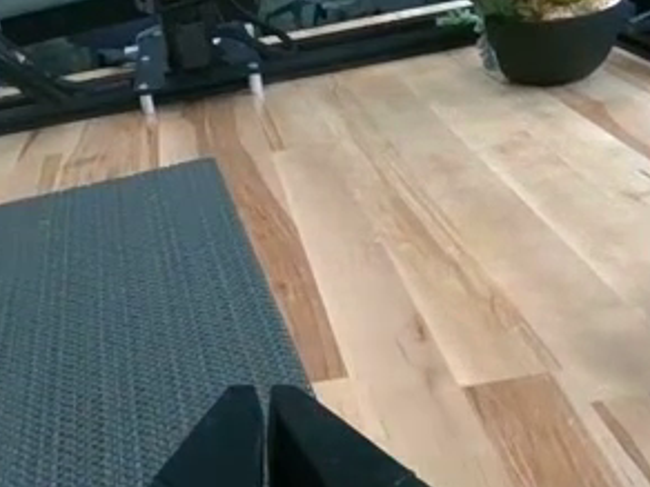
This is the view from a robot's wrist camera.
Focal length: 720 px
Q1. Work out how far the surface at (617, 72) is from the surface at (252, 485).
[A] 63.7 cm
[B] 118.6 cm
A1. A

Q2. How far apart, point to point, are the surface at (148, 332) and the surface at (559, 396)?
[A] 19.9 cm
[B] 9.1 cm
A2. A

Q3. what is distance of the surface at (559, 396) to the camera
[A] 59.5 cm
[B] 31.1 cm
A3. B

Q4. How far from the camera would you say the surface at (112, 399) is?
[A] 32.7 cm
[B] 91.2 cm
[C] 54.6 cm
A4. A

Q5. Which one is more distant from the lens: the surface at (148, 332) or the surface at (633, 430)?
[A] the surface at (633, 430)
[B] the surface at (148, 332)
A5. B

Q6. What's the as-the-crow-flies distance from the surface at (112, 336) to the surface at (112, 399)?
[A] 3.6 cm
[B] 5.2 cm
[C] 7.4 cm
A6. B

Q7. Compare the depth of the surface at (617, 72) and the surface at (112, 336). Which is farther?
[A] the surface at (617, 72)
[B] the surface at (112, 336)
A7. A

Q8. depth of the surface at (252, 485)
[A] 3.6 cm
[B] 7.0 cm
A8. B

